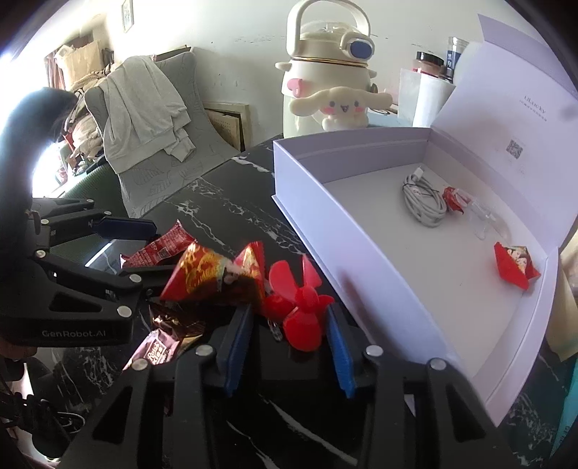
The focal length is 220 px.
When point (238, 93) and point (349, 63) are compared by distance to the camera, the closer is point (349, 63).
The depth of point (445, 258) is 15.4 cm.
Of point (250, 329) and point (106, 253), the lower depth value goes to point (250, 329).
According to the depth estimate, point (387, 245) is 16.3 cm from the camera.
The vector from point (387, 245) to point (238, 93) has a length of 81.8 cm.
